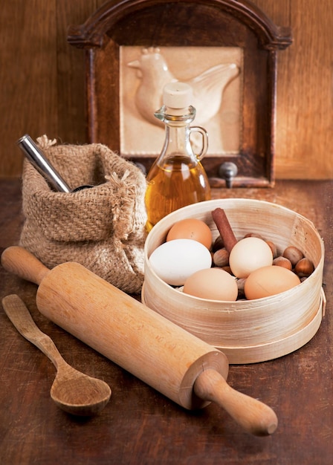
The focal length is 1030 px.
Could you estimate how far the burlap sack near [87, 213] is from the camera in millimetres? A rough figure will do. Leave out the unit. 1044
What depth does the camera see the cinnamon stick near [224, 228] at in millimetres? A rough figure will do. Leave out the unit. 1063
Determine whether the spot at [332, 392] is located at a distance greater than 2000mm from the camera. Yes or no? No
Estimate depth: the brown egg near [212, 285]. In millimetres, please. A rough figure will do. Leave out the unit. 961
